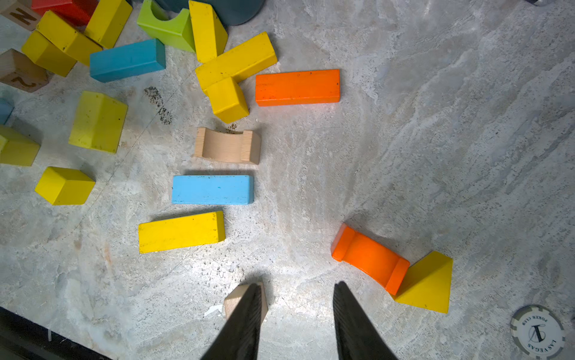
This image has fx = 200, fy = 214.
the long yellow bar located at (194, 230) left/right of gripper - Left.
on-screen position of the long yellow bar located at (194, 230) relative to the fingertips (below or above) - Above.
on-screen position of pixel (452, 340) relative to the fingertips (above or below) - Below.
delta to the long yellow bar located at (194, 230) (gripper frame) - Left 10.1 cm, down 5.2 cm and forward 10.3 cm.
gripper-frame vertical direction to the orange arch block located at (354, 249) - Down.
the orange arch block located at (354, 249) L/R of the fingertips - Right.
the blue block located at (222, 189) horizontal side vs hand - Left.
